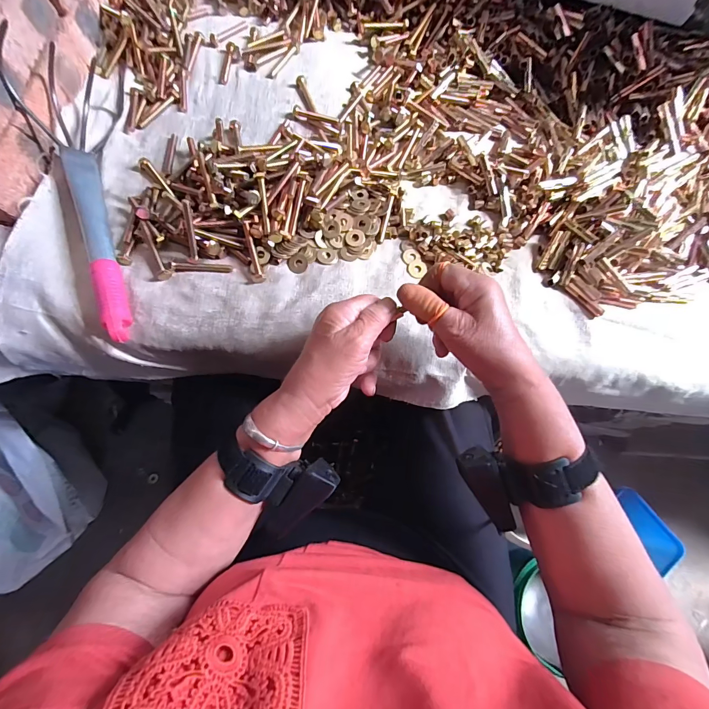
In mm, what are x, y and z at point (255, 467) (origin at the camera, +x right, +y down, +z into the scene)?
(-78, 89, 285)

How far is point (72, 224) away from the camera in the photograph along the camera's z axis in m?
0.399

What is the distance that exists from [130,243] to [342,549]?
385 mm

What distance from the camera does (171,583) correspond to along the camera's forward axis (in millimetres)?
276

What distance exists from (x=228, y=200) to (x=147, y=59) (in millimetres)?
262

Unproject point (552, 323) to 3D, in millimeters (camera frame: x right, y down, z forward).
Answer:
(214, -34, 393)

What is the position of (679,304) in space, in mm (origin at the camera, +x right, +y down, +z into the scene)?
(357, -55, 400)

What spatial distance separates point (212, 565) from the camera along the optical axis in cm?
29.3

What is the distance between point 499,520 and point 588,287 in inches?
10.36

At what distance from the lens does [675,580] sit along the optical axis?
0.775 m

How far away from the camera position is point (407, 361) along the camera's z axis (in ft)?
1.290

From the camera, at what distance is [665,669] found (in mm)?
220

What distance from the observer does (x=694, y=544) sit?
2.671ft

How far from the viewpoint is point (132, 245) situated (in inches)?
15.65

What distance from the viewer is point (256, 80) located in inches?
19.32

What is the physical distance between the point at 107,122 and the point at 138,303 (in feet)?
0.869

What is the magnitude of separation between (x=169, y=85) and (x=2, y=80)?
0.169 m

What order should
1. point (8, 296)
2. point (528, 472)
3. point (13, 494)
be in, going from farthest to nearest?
point (13, 494), point (8, 296), point (528, 472)

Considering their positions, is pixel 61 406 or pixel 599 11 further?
pixel 61 406

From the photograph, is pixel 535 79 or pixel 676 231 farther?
pixel 535 79

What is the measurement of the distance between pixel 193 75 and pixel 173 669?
2.031 ft

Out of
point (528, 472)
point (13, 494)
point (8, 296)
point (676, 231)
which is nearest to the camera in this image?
point (528, 472)
